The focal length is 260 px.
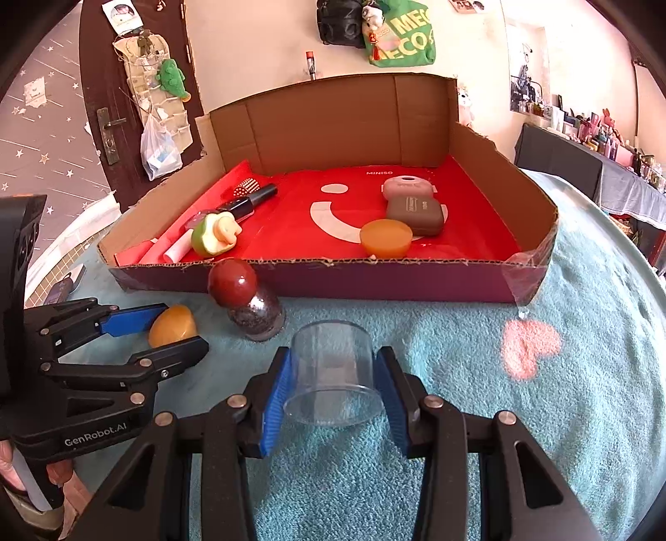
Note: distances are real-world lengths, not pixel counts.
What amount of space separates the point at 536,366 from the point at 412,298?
8.7cm

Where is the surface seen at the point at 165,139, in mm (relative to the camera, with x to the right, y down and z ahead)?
(-717, -637, 769)

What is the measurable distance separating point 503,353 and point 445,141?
11.49 inches

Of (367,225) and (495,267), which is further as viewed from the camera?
(367,225)

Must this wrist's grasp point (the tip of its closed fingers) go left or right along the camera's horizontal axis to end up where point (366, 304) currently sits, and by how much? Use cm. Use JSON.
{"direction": "right", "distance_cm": 1.9}

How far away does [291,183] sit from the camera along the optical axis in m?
0.318

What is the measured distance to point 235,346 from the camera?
0.474ft

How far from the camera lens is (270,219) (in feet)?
0.809

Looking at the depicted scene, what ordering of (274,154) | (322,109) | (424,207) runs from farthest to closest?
(274,154) > (322,109) > (424,207)

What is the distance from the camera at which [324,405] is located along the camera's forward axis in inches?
4.12

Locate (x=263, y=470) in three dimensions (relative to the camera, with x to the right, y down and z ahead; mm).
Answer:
(-31, 81, 90)

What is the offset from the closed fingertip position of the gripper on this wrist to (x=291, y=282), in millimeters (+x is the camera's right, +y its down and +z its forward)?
(-25, -40, 17)

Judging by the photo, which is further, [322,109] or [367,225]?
[322,109]

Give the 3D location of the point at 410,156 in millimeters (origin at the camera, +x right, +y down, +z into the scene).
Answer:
(105, -182, 305)

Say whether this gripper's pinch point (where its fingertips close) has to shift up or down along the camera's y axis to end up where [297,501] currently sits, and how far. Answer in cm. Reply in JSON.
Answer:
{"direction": "down", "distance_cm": 5.3}

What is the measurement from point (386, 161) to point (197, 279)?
0.288 metres

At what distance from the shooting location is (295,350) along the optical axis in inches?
4.19

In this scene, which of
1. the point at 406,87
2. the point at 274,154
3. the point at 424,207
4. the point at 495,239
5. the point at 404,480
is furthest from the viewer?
the point at 274,154

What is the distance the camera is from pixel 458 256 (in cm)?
17.0

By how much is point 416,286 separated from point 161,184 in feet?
1.000

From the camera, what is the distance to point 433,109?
0.251m

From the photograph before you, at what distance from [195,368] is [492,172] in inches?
10.18

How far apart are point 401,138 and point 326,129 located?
0.102 meters

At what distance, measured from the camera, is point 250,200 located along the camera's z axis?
25.7cm

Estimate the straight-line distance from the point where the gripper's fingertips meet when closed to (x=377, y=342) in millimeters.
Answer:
24

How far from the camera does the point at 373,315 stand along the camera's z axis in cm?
14.8

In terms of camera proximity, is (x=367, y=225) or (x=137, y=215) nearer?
(x=367, y=225)
